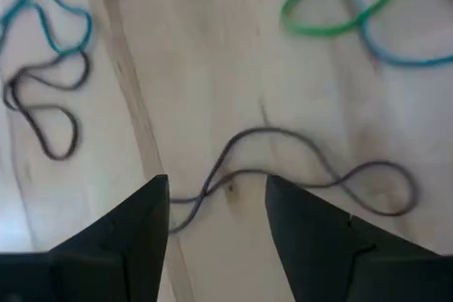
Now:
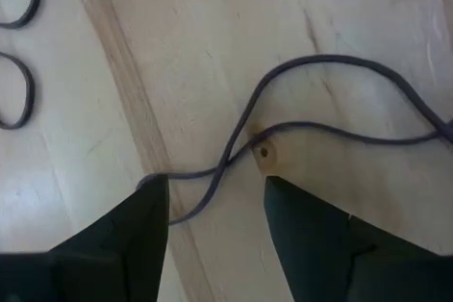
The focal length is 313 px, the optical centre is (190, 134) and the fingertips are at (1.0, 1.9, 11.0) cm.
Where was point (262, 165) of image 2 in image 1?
[229, 197]
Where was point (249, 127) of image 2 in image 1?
[222, 169]
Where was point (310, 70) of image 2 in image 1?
[261, 136]
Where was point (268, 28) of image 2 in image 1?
[237, 107]
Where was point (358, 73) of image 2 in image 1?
[290, 141]
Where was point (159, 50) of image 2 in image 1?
[165, 115]
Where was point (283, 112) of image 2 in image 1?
[243, 162]
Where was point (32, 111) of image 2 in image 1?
[74, 148]
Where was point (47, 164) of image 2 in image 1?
[81, 189]
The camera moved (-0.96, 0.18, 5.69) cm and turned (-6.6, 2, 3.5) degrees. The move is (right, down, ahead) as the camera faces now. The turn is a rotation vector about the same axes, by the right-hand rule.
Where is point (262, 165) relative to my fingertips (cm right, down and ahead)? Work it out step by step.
In image 1: (229, 197)
Lens distortion: small
Without the rotation = (229, 197) rotated by (6.6, -2, -3.5) degrees = (220, 158)
Disparity in x = 220 - 262 = -42 px
Pixels from centre = 220 - 190 = 30 px
Depth = (focal length · move right - pixels from centre · move ahead) / disparity = (313 · (-0.96) - 30 · 5.69) / (-42) = (-300.48 - 170.7) / (-42) = -471.18 / (-42) = 11.2 cm
Right of the camera = (x - centre x) · depth / focal length = (262 - 190) · 11.2 / 313 = 2.6 cm
Down from the camera = (y - centre y) · depth / focal length = (165 - 134) · 11.2 / 313 = 1.1 cm
From the fingertips = (right, down, depth) - fingertips = (2.6, 1.1, 11.2) - (1.0, 1.9, 11.0) = (1.6, -0.8, 0.2) cm
Between the fingers? maybe
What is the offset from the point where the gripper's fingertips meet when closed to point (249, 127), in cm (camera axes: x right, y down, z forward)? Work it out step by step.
In image 1: (222, 169)
Lens distortion: small
Without the rotation = (222, 169) rotated by (6.6, -2, -3.5) degrees = (212, 131)
Disparity in x = 212 - 249 = -37 px
Pixels from centre = 212 - 190 = 22 px
Depth = (focal length · move right - pixels from centre · move ahead) / disparity = (313 · (-0.96) - 22 · 5.69) / (-37) = (-300.48 - 125.18) / (-37) = -425.66 / (-37) = 11.5 cm
Right of the camera = (x - centre x) · depth / focal length = (249 - 190) · 11.5 / 313 = 2.2 cm
Down from the camera = (y - centre y) · depth / focal length = (127 - 134) · 11.5 / 313 = -0.3 cm
From the fingertips = (right, down, depth) - fingertips = (2.2, -0.3, 11.5) - (1.0, 1.9, 11.0) = (1.2, -2.2, 0.5) cm
Between the fingers? no
